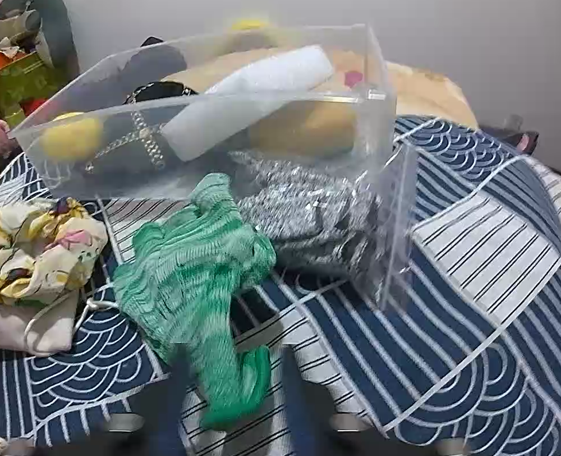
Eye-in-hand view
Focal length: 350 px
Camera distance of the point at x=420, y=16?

120.9 centimeters.

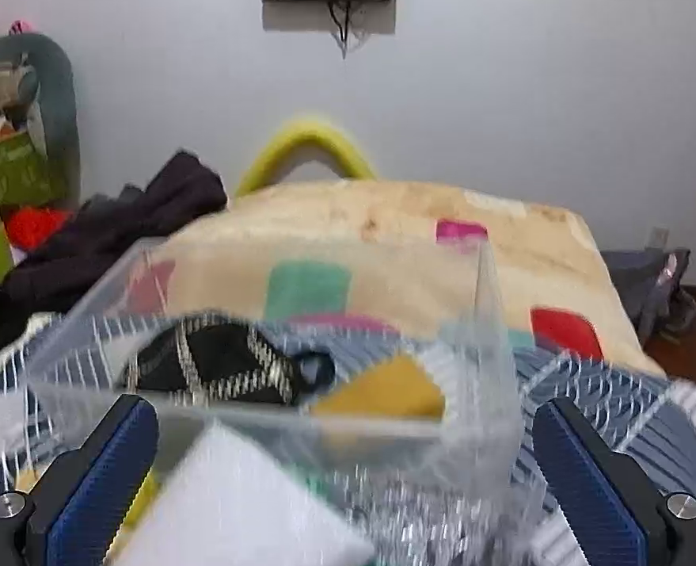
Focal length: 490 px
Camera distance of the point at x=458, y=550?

17.5 centimeters.

